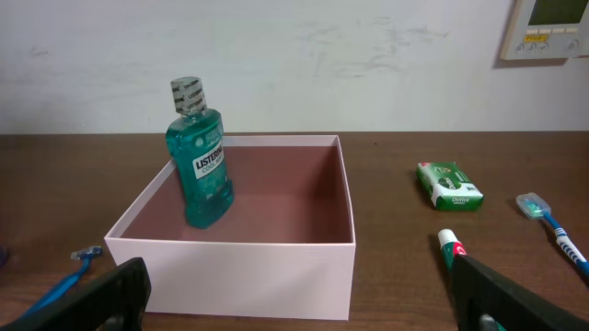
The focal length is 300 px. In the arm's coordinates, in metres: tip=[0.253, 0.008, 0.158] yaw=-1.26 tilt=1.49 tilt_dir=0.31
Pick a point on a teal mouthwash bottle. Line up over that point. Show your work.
Teal mouthwash bottle: pixel (195, 131)
Spot straight below the gripper: below the image
Error right in the image ≈ -0.104 m
Error up in the image ≈ 0.223 m
Image right, in the arm's axes = (cos(yaw), sin(yaw)) = (cos(-1.26), sin(-1.26)) = (0.306, -0.952)
Image up, in the arm's axes = (-sin(yaw), cos(yaw)) = (0.952, 0.306)
Move = error right × image right + error up × image up = -0.104 × (0.306, -0.952) + 0.223 × (0.952, 0.306) = (0.180, 0.167) m
Target = tip + move = (0.253, 0.008) + (0.180, 0.167) = (0.433, 0.175) m
Distance to move = √(0.180² + 0.167²) = 0.246 m
Lined up before the move (within 0.02 m)? 0.246 ≥ 0.02, so no
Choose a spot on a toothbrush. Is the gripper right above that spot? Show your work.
Toothbrush: pixel (535, 207)
Spot straight below the gripper: below the image
Error right in the image ≈ 0.294 m
Error up in the image ≈ 0.230 m
Image right, in the arm's axes = (cos(yaw), sin(yaw)) = (cos(-1.26), sin(-1.26)) = (0.306, -0.952)
Image up, in the arm's axes = (-sin(yaw), cos(yaw)) = (0.952, 0.306)
Move = error right × image right + error up × image up = 0.294 × (0.306, -0.952) + 0.230 × (0.952, 0.306) = (0.309, -0.210) m
Target = tip + move = (0.253, 0.008) + (0.309, -0.210) = (0.562, -0.202) m
Distance to move = √(0.309² + (-0.210)²) = 0.374 m
Lined up (within 0.02 m)? 0.374 ≥ 0.02, so no
